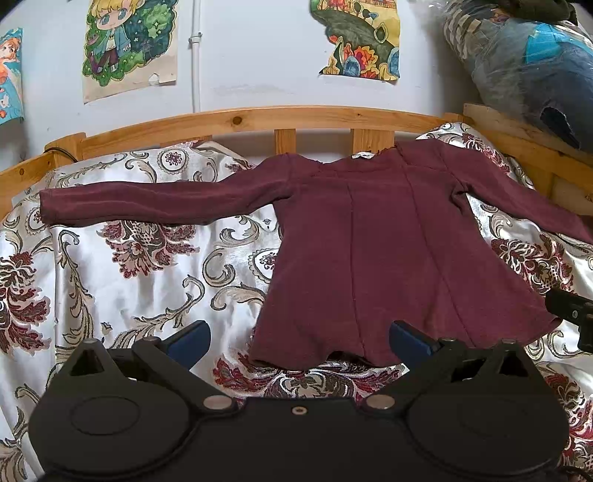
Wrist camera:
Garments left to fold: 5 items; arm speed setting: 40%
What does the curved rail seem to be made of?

Light-coloured wood

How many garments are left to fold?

5 items

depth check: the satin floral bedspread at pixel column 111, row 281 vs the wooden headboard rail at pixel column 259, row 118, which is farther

The wooden headboard rail lies farther out.

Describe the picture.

A maroon long-sleeved garment is spread out on a shiny patterned bedspread in front of a wooden rail, with colourful pictures on the wall behind and a black gripper in the foreground.

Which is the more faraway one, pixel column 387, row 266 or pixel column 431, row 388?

Pixel column 387, row 266 is further.

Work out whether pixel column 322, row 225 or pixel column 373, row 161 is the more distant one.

Farther: pixel column 373, row 161

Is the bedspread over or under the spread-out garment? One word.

Under

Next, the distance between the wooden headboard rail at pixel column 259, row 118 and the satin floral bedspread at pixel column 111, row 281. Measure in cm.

Roughly 45.6 cm in a straight line.

